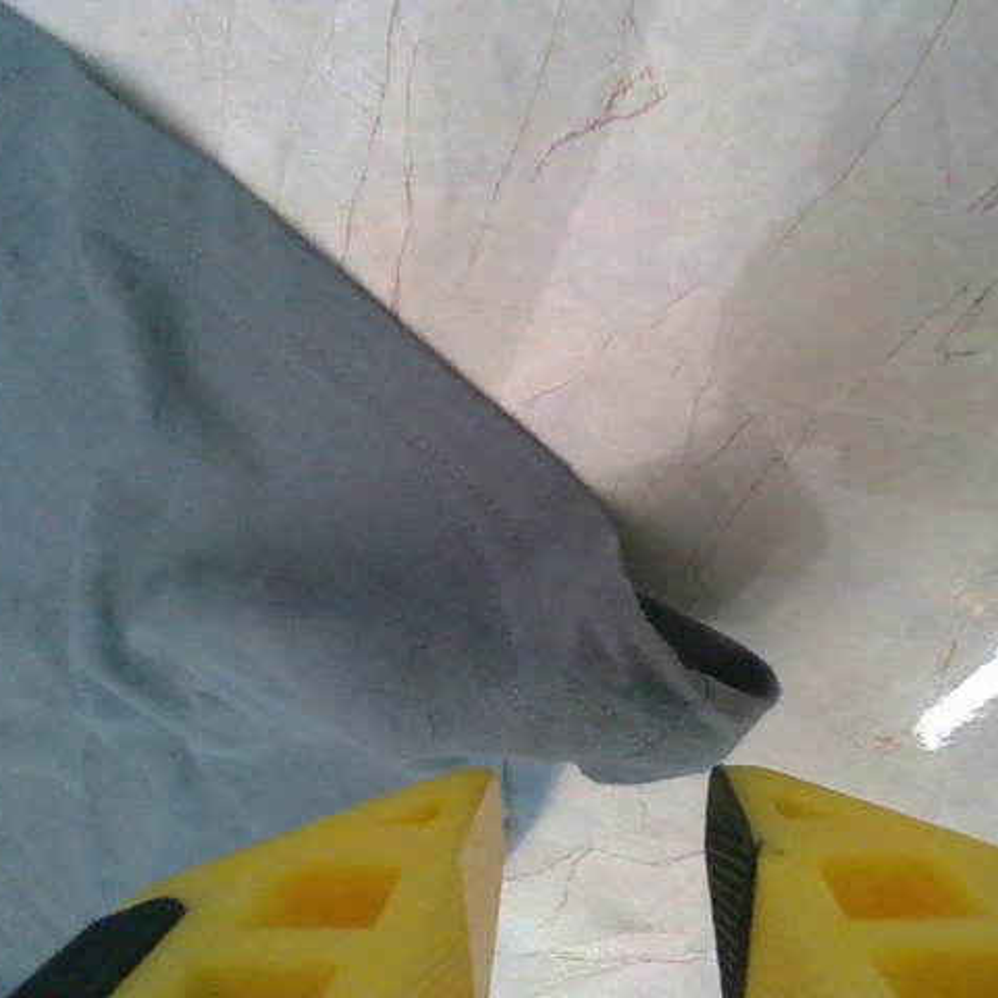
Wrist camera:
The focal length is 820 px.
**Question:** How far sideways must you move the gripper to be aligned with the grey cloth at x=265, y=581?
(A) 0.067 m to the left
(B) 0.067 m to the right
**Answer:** A

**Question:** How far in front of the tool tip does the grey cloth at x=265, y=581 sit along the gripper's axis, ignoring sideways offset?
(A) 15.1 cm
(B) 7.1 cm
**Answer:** B

